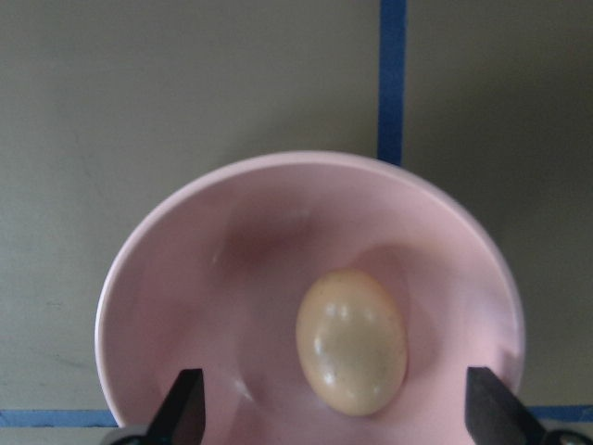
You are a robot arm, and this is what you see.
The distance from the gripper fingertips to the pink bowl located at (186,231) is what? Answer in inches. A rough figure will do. Approximately 3 inches.
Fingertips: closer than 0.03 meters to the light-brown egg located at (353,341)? Yes.
